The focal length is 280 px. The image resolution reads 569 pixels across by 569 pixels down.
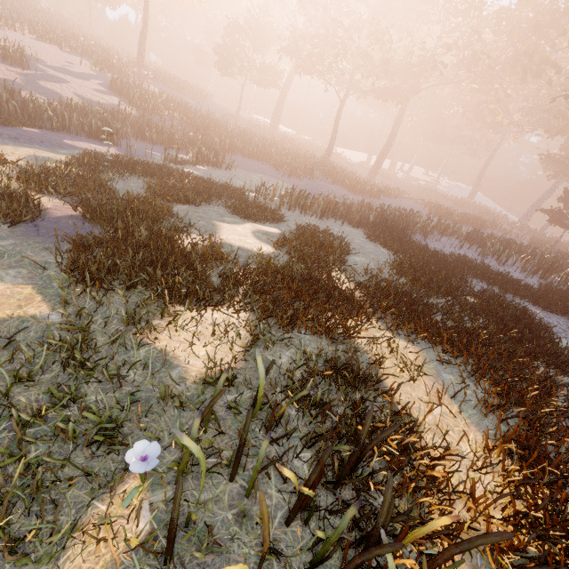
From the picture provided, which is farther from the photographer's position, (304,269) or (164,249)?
(304,269)

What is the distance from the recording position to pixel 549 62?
2839cm

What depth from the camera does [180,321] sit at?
16.2 ft

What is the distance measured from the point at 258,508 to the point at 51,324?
373 cm

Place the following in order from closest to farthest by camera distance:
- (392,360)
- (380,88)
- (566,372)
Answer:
1. (392,360)
2. (566,372)
3. (380,88)

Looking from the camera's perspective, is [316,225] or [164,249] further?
[316,225]

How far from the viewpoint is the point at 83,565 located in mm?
2176

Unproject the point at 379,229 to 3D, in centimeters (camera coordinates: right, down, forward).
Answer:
(533, -308, 1602)

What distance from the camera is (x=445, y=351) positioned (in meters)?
6.34

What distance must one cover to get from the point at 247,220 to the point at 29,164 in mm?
7282

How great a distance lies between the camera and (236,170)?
73.5 feet

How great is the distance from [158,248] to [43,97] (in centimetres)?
2223

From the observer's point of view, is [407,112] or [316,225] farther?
[407,112]

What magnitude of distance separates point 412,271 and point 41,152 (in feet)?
50.7

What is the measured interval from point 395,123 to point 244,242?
42.2 meters

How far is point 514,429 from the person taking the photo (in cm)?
428

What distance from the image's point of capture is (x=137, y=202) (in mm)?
9609

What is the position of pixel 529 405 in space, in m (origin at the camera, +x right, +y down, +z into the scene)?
(4.37, 2.16, 5.07)

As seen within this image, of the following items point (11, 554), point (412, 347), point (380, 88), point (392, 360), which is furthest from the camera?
point (380, 88)

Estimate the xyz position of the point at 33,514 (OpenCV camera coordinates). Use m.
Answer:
(-2.07, 1.90, 2.35)

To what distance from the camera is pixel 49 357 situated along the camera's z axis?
363cm

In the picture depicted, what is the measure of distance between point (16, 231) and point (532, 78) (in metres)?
46.5

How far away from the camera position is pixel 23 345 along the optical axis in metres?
3.69
